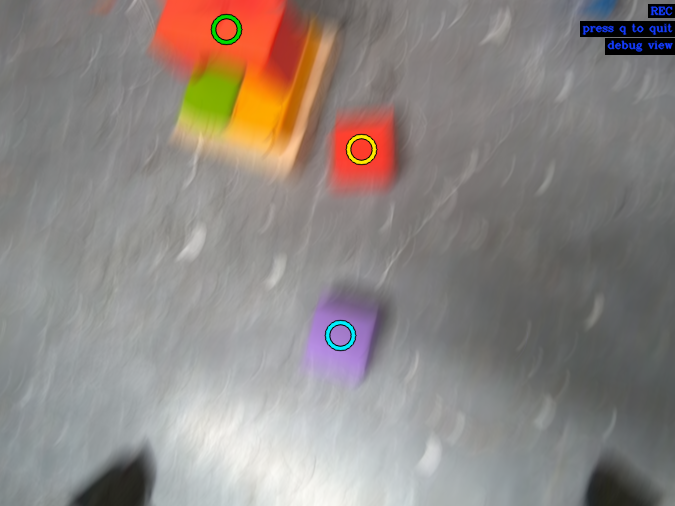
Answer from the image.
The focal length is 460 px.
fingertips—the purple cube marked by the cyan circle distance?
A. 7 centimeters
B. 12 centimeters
B
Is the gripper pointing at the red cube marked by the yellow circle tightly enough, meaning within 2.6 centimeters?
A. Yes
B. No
A
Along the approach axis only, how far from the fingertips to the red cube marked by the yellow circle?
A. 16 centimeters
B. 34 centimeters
A
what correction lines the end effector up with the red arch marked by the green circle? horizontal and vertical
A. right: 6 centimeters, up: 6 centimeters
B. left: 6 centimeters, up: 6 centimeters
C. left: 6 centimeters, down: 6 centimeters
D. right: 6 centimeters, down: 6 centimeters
B
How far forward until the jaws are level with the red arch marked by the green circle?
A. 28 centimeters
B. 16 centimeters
B
